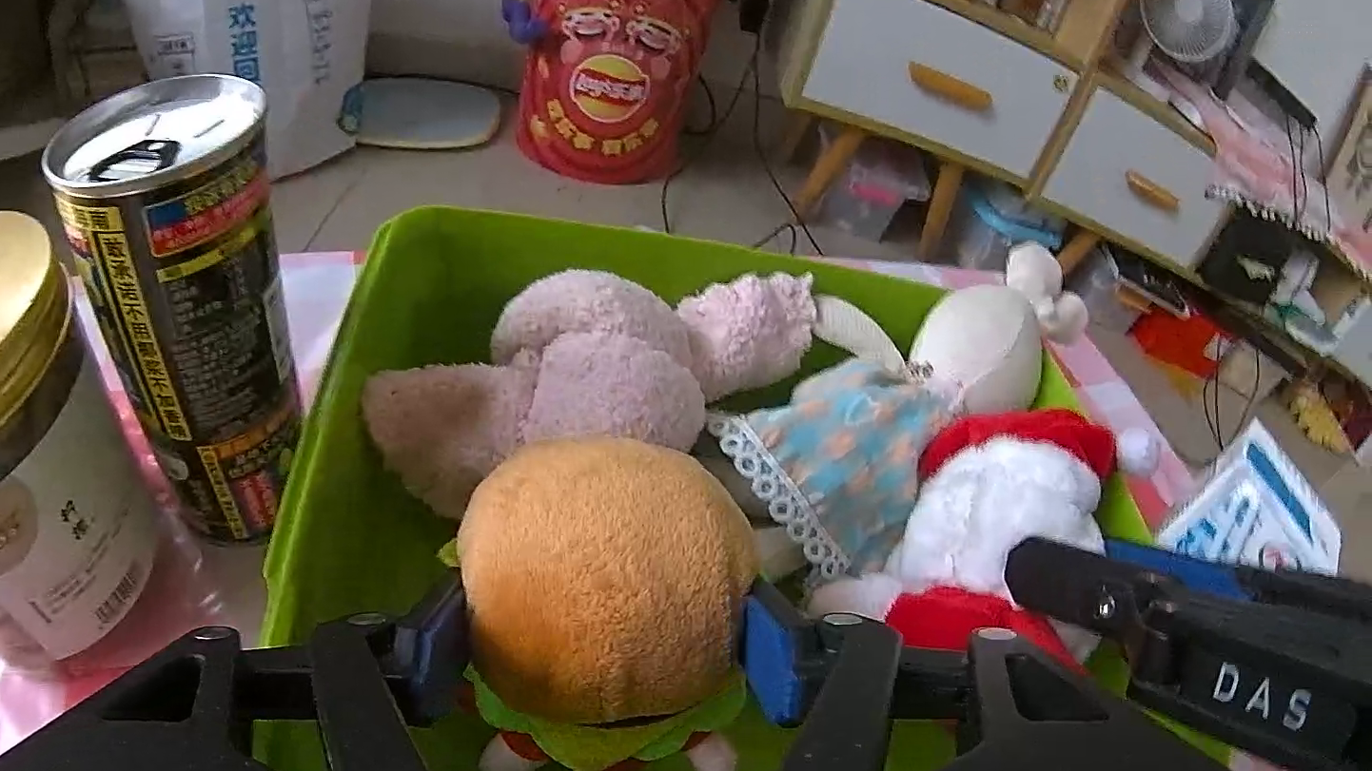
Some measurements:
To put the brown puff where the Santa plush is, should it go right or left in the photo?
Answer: right
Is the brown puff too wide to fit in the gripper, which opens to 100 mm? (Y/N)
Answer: N
